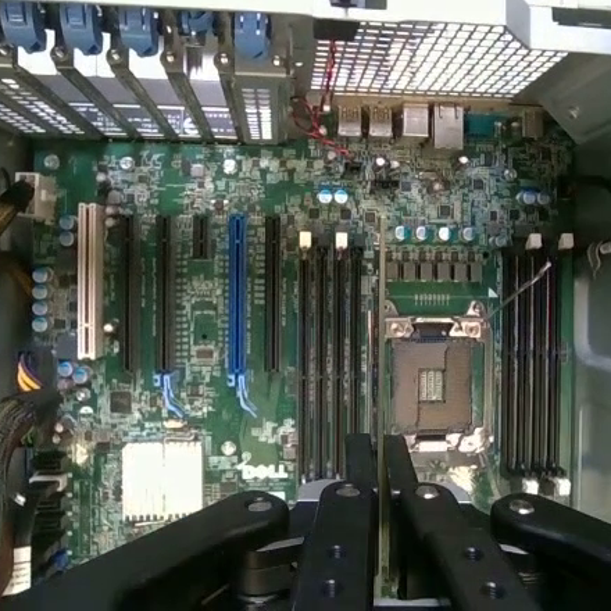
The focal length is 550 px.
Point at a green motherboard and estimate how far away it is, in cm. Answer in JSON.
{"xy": [163, 436], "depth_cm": 31.5}
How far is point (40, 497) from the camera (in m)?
0.288
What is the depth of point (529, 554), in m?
0.096
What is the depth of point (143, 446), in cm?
31.1
